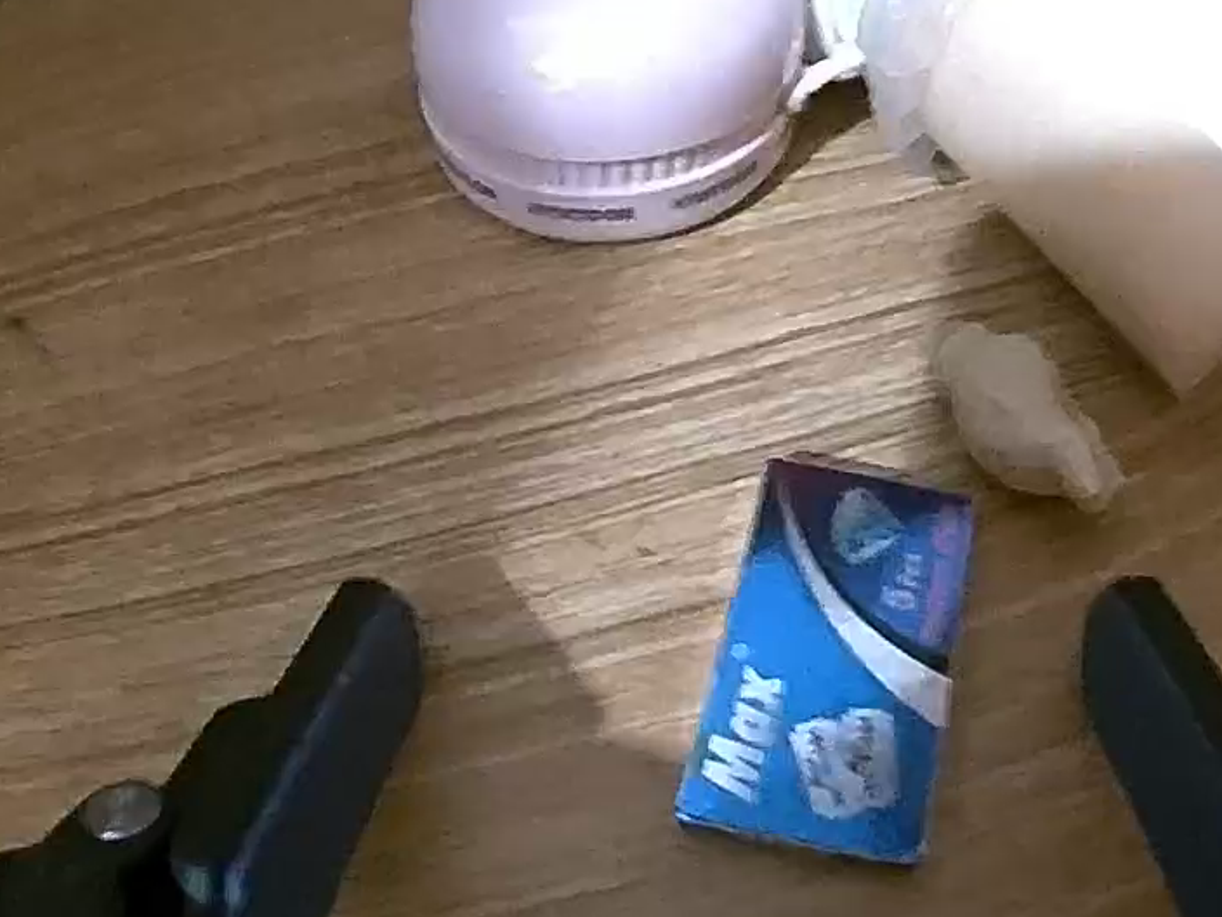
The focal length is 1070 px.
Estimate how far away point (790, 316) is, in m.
0.171
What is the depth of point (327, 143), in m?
0.190
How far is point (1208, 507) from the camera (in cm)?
15.3
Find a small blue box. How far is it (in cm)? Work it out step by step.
Position in the image: (827, 702)
Endpoints: (724, 637), (949, 683)
Size in the image = √((949 - 724)² + (683 - 637)²) = 230 px
True size ≈ 3.0 cm
Depth = focal length · true size / size in the image = 1070 · 3.0 / 230 = 14.0 cm
